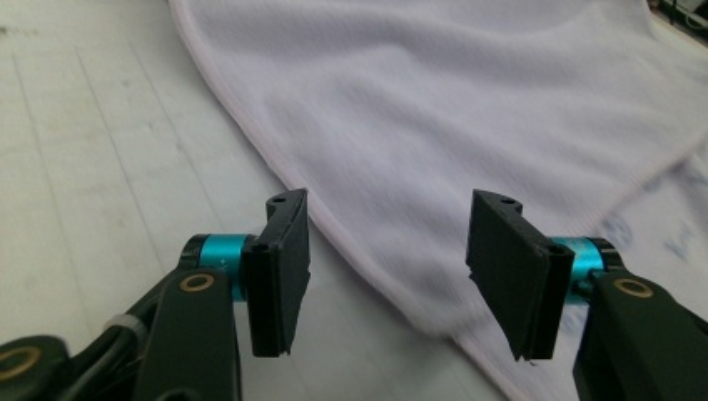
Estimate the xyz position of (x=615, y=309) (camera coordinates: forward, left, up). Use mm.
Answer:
(61, -44, -18)

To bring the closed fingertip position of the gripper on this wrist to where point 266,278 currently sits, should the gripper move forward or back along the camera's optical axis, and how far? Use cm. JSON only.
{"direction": "back", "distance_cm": 4.5}

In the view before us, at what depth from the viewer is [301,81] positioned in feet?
0.539

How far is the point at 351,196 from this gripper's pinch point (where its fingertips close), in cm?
1.6

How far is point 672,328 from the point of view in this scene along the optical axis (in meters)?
0.057

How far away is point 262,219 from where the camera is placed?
0.399 ft

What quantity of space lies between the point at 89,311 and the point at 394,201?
3.67 inches

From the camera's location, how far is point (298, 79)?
0.164 metres

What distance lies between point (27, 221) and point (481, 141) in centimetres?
17.3

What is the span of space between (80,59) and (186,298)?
135 mm

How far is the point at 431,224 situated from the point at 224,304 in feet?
0.262

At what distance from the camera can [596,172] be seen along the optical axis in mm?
187

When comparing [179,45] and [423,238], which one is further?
[179,45]

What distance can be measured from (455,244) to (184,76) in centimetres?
12.8

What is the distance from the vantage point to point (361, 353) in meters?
0.104

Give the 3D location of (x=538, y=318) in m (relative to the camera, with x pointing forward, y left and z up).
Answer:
(0.070, -0.036, -0.023)

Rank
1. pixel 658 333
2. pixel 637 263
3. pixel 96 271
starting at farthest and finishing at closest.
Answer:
pixel 637 263 > pixel 96 271 > pixel 658 333

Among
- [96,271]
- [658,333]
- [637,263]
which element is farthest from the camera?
[637,263]

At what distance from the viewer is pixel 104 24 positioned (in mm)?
159

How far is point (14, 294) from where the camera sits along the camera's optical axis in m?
0.092

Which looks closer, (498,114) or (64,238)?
(64,238)

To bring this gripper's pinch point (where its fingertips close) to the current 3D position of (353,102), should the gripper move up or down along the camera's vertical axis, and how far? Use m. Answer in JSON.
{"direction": "up", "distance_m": 0.051}

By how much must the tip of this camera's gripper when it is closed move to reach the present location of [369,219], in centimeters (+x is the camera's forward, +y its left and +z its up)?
(0.4, 0.5, 0.1)

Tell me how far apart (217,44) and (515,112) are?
0.155 m

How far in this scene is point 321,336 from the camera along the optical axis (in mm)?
104

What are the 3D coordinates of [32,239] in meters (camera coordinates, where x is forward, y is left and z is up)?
(0.100, 0.090, -0.011)

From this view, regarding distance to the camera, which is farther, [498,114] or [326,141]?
[498,114]
